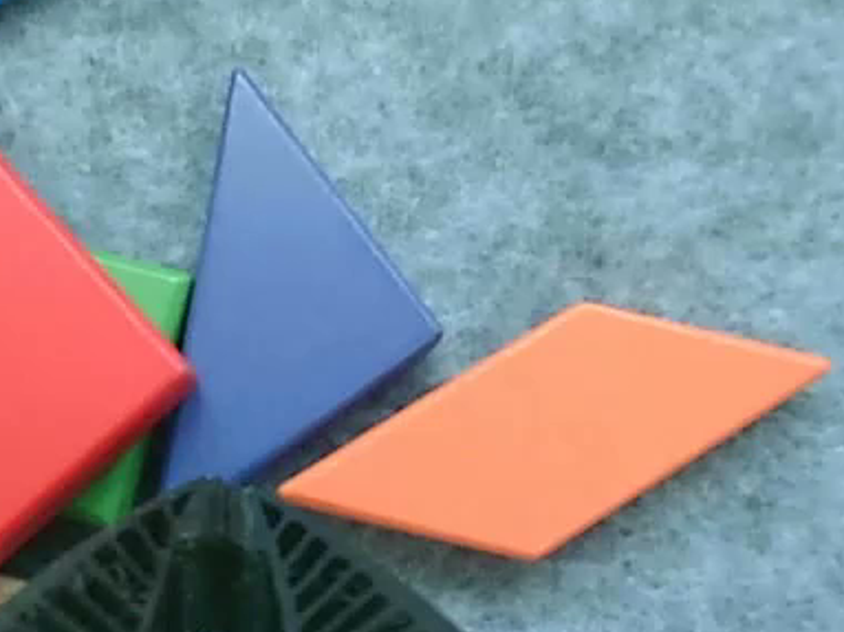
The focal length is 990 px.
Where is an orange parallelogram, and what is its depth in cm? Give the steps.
Position in the image: (554, 430)
Endpoints: (505, 349), (608, 513)
Size in pixels = √((608 - 505)² + (513 - 349)²) = 194 px
True size ≈ 2.6 cm
Distance = focal length × true size / size in pixels = 990 × 2.6 / 194 = 13.3 cm
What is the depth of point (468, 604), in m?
0.140
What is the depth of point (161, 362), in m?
0.124
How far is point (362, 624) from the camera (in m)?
0.102
